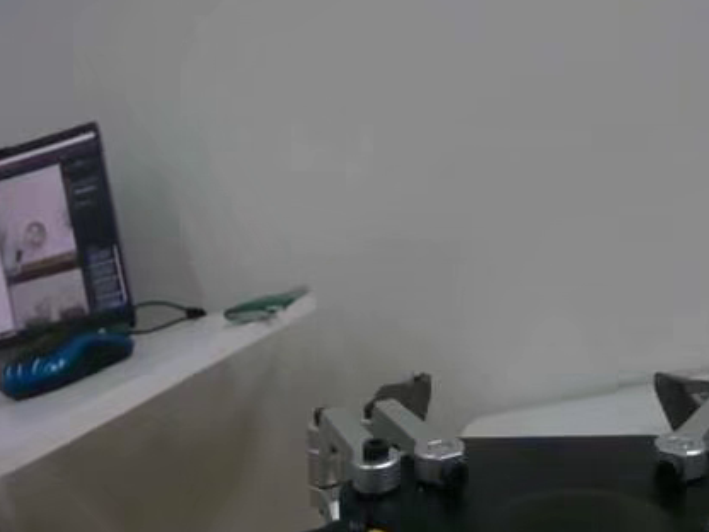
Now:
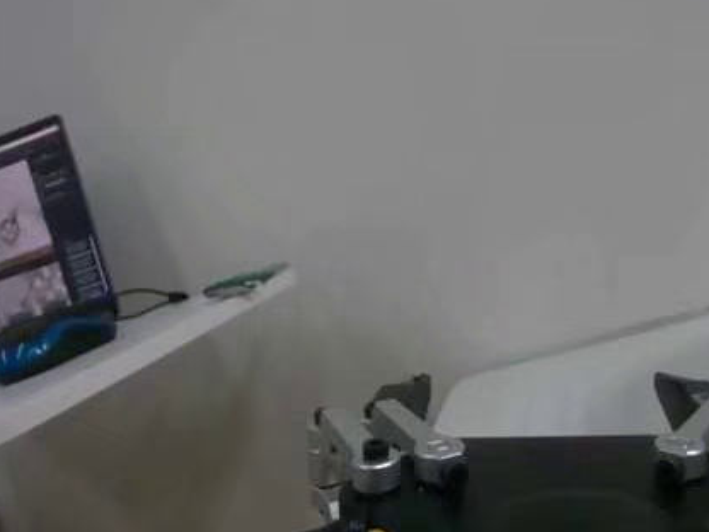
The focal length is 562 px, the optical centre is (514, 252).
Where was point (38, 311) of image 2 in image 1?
[55, 316]
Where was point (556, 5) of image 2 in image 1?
[600, 47]
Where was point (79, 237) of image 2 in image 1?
[103, 246]
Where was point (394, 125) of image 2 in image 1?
[427, 154]
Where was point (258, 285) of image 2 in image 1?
[279, 310]
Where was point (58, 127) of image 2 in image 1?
[95, 134]
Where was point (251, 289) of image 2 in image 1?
[272, 314]
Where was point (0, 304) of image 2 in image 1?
[19, 306]
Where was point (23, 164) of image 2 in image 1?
[55, 169]
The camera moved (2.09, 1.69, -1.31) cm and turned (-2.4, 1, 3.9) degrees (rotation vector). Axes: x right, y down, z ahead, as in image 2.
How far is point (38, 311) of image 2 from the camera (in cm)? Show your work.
Match in image 1: (55, 316)
Lens distortion: too large to triangulate
Depth ~ 70.3 cm
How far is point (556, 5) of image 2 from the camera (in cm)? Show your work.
Match in image 1: (600, 47)
Lens distortion: small
With the camera's turn undone = (600, 47) rotated by (2.4, -1, -3.9) degrees = (576, 15)
Parallax in x = 576 - 556 = 20 px
Pixels from centre = 576 - 514 = 62 px
Depth = (focal length * move right - pixels from centre * move ahead) / parallax = (562 * 2.09 - 62 * (-1.31)) / 20 = (1174.58 - (-81.22)) / 20 = 1255.8 / 20 = 62.8 cm
